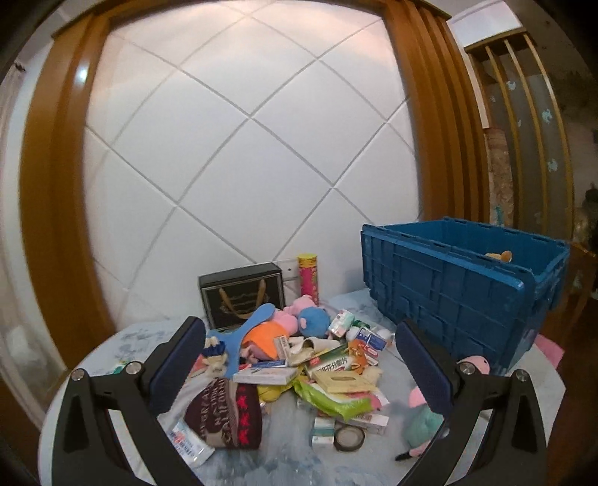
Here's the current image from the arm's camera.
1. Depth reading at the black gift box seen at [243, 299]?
728 mm
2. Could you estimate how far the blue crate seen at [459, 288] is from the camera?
343 mm
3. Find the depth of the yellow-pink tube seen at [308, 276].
802 mm
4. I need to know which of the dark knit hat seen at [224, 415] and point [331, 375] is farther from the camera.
point [331, 375]
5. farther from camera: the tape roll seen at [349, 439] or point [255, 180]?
point [255, 180]
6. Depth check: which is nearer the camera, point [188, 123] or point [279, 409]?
point [279, 409]
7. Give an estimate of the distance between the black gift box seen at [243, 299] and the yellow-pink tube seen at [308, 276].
237 mm
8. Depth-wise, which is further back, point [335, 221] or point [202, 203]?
point [335, 221]
